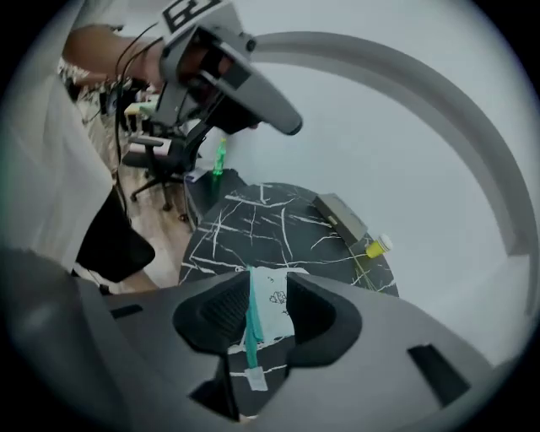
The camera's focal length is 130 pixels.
1. In the actual world, the pouch at x=272, y=311 is how far from point x=229, y=269 (m)? A rough figure will do. Just the number.
0.11
2. Find the real distance, not the image one, between point x=239, y=219 and point x=166, y=215. Give it in m. A rough figure will do. Just the number.
1.02
3. At what distance from the camera does point x=229, y=269 appear (m)? A rough figure will do. Just the number.
0.23
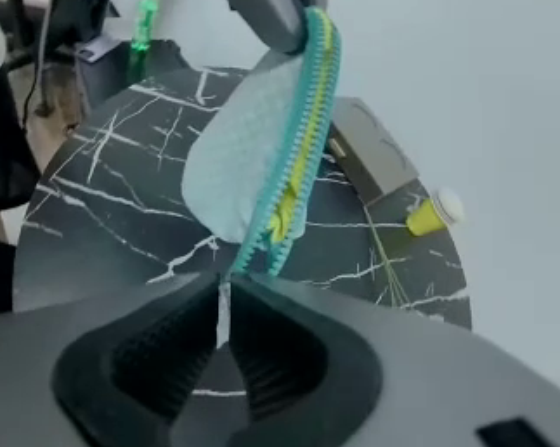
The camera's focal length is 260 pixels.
4. In the actual world, point x=404, y=148 is how far from point x=217, y=54 (m)? A rough figure will do. Just the number.
0.73
5. Find the real distance, not the image one, between point x=70, y=101 and point x=179, y=205. Give it in m. A rough figure will do. Just the number.
1.17
6. At what distance from the camera does point x=89, y=12 appear (m)? A rough figure will do. Just the number.
0.62
